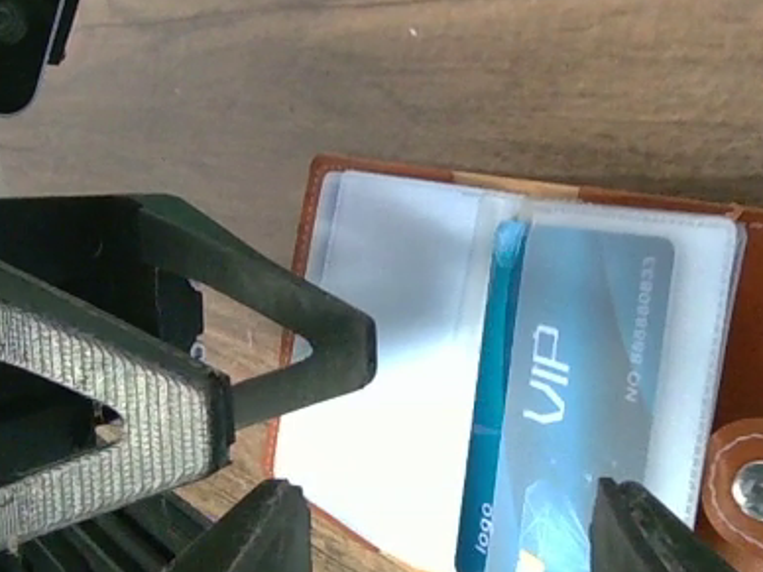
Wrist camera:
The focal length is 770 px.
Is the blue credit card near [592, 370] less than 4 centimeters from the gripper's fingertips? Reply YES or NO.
NO.
